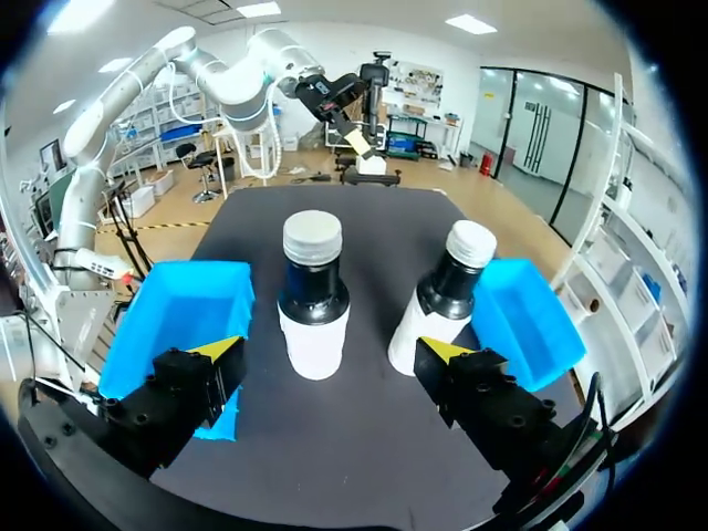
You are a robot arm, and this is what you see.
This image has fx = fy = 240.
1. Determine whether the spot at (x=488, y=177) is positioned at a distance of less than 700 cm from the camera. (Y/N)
Y
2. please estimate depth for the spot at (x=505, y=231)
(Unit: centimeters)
210.4 cm
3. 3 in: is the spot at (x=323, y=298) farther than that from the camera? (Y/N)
Y
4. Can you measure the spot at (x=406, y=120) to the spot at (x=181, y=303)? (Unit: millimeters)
4325 mm
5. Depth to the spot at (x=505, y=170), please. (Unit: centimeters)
338.5 cm
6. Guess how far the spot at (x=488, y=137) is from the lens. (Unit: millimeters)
3543 mm
